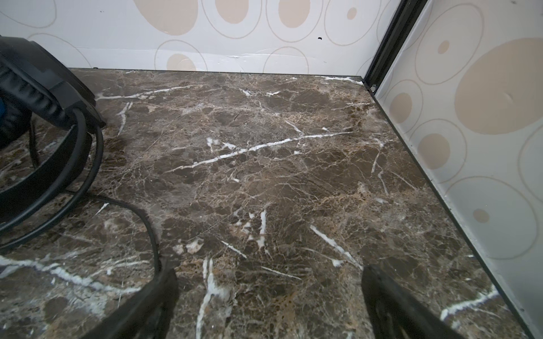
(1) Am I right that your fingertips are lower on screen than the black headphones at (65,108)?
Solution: yes
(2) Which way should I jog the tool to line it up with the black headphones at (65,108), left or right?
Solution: left
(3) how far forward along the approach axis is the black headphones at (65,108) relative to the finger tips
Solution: 5.5 in
